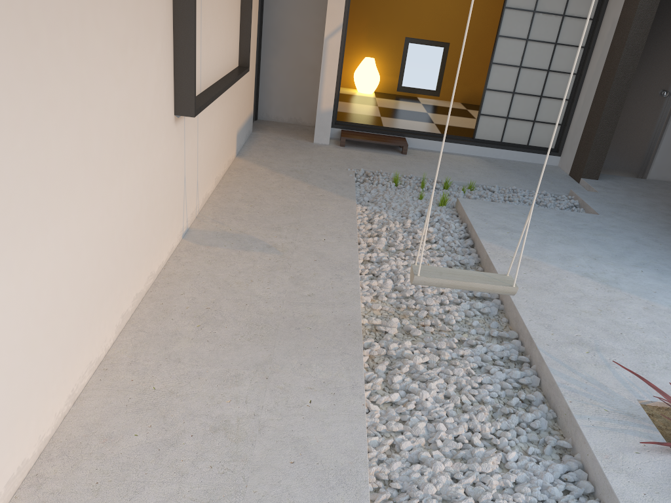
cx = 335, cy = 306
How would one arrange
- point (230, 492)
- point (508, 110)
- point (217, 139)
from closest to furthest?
point (230, 492) → point (217, 139) → point (508, 110)

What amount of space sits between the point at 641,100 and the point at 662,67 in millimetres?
341

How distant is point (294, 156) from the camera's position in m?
5.47

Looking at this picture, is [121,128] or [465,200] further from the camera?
[465,200]

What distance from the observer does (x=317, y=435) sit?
2.12 m

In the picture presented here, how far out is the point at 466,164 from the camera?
19.7ft

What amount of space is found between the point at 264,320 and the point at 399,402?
79 centimetres

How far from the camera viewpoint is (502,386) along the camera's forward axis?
2.60 meters

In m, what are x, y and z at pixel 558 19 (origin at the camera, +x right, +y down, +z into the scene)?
(2.25, -2.89, 5.84)

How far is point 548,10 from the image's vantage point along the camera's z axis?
19.0 ft

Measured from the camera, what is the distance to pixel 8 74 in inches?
57.2

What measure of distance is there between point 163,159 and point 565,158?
4.82 m

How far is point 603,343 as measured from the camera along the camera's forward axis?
2.86 metres

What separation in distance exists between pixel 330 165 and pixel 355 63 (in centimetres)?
397

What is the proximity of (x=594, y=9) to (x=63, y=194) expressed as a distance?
5862 mm

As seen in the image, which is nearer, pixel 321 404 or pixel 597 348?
pixel 321 404

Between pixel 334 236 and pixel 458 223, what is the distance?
1040 millimetres

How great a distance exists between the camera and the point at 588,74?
19.5 ft

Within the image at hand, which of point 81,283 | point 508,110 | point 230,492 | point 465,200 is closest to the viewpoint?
point 230,492

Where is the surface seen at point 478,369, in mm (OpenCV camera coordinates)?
(676, 297, 2732)

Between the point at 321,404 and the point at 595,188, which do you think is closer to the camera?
the point at 321,404

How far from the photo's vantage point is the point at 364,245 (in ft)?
12.6

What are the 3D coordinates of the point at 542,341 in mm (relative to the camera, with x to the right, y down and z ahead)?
(1006, 172, 2806)
